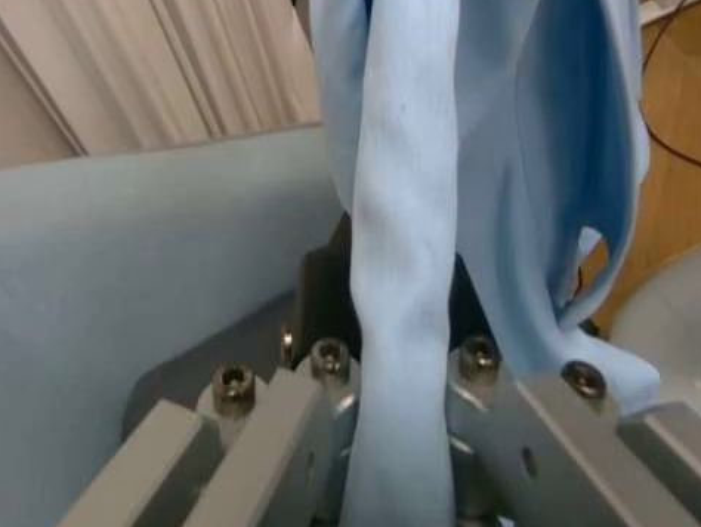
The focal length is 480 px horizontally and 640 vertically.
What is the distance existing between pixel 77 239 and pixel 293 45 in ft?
2.267

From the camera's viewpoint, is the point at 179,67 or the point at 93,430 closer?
the point at 93,430

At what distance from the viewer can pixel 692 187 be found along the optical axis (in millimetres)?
1190

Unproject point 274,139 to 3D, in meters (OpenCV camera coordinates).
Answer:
(-0.104, -0.125, 0.642)

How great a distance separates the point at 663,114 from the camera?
1305 millimetres

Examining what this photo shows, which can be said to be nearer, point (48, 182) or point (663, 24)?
point (48, 182)

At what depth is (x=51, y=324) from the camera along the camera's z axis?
0.638 metres

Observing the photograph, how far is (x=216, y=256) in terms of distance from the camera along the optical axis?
2.217ft

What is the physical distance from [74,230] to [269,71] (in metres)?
0.672

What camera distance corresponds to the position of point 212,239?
0.655 metres

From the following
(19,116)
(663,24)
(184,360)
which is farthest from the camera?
(663,24)

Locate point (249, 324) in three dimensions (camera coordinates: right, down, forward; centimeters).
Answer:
(-16.1, 7.3, 75.1)

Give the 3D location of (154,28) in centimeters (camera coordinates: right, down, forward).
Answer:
(-41.9, -37.4, 98.8)

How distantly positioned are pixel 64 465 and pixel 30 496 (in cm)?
6.7

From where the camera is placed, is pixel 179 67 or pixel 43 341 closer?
pixel 43 341

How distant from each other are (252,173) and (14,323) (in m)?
0.344

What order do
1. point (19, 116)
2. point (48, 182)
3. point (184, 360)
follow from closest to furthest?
1. point (48, 182)
2. point (184, 360)
3. point (19, 116)

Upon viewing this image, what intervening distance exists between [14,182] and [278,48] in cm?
67.3

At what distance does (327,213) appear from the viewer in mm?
688

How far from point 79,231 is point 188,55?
56.9 centimetres

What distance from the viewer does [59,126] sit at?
3.429 ft

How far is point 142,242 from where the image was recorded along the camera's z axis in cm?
62.3

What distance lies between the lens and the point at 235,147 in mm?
636
